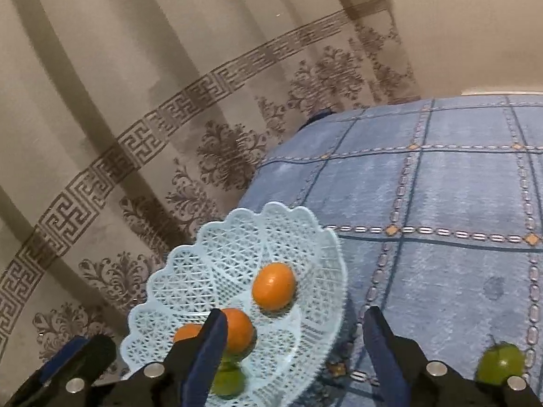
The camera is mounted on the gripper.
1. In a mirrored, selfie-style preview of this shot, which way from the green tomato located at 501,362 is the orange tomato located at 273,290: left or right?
right
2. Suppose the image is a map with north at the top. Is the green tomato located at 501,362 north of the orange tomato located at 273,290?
no
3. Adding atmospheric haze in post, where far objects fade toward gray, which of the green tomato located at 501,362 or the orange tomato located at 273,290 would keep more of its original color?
the green tomato
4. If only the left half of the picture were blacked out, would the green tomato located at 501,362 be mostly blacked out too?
no
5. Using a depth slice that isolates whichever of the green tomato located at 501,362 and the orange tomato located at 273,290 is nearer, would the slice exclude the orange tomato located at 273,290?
yes
